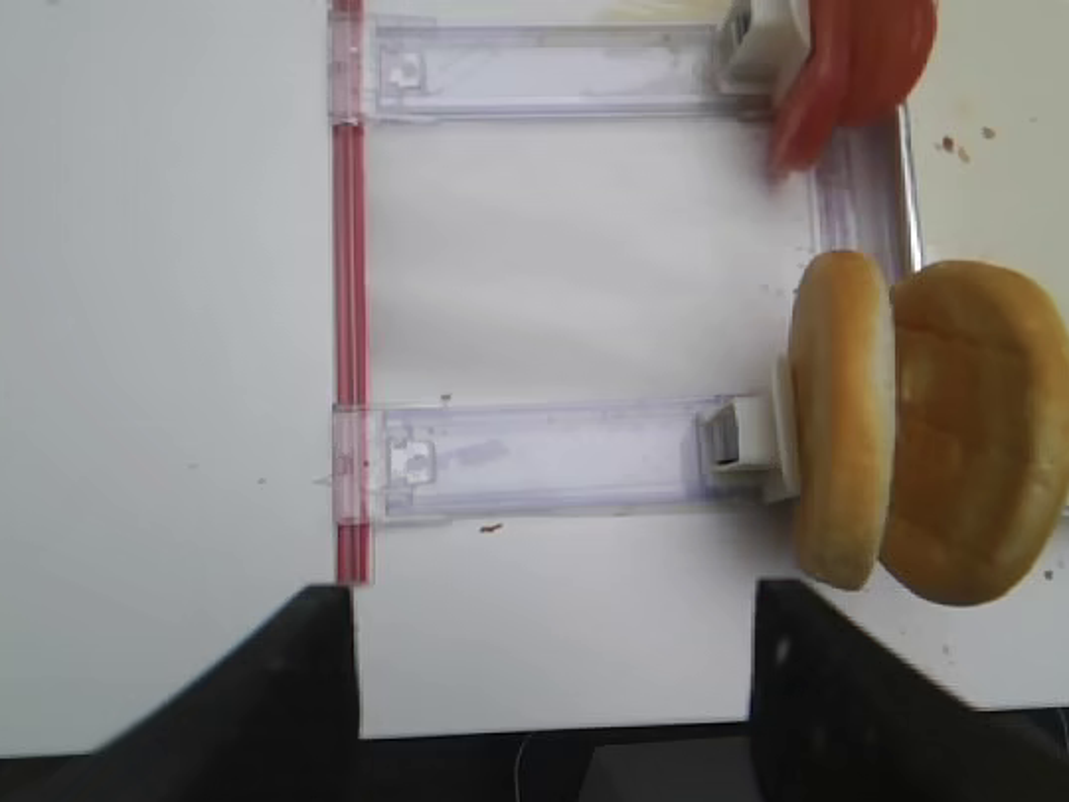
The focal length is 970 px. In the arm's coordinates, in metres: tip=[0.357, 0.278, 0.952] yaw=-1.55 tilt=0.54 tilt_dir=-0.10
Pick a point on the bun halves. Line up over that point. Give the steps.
Bun halves: at (933, 423)
Spot straight below the gripper: (505, 610)
Gap right in the image ≈ 0.113 m
Gap up in the image ≈ 0.051 m
Image right, in the arm's axes = (cos(yaw), sin(yaw)) = (cos(-1.55), sin(-1.55)) = (0.021, -1.000)
Image up, in the arm's axes = (-sin(yaw), cos(yaw)) = (1.000, 0.021)
Move = gap right × image right + gap up × image up = 0.113 × (0.021, -1.000) + 0.051 × (1.000, 0.021) = (0.053, -0.112) m
New position = tip + move = (0.357, 0.278) + (0.053, -0.112) = (0.410, 0.166) m
Length of the move = √(0.053² + (-0.112)²) = 0.124 m
Lined up to begin with (within 0.02 m)? 0.124 ≥ 0.02, so no
